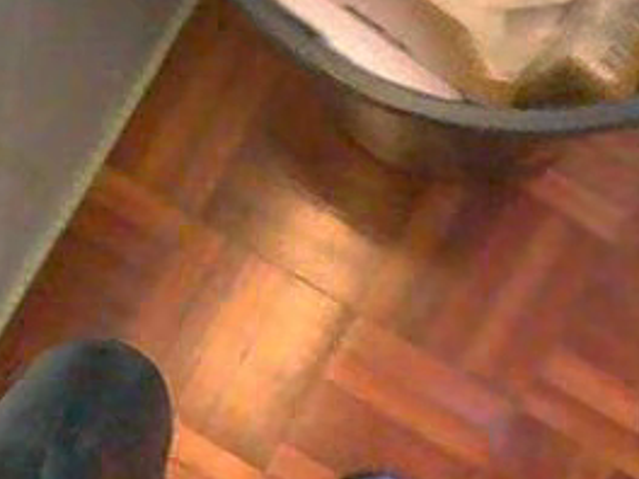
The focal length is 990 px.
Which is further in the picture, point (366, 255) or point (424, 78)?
point (366, 255)

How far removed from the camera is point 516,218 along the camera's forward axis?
64.1 cm

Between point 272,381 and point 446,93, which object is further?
point 272,381

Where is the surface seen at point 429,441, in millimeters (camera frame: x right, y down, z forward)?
(70, 131, 625)

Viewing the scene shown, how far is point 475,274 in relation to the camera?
63.8 cm

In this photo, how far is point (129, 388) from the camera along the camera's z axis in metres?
0.092

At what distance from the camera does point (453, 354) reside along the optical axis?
0.632 m

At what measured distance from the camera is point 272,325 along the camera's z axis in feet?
2.096

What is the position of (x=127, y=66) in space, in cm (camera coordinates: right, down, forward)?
(-12.1, -10.7, 63.2)

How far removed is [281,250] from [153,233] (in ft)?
0.276

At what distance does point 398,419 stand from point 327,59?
310 mm

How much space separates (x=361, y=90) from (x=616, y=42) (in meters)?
0.190

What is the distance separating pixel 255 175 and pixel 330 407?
0.524 feet

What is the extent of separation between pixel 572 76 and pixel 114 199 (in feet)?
1.009

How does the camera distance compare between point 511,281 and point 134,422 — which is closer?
point 134,422

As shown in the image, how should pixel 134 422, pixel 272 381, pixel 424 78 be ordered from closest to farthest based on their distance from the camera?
pixel 134 422 < pixel 424 78 < pixel 272 381

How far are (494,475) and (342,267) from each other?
0.167 meters

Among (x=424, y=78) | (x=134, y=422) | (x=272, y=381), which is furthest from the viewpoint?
(x=272, y=381)

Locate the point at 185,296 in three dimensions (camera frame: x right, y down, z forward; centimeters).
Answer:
(-8.8, 3.8, 64.3)

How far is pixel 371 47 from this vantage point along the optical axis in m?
0.490

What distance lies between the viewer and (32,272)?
0.649m

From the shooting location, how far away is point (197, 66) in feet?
2.161

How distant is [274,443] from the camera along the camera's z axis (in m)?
0.629
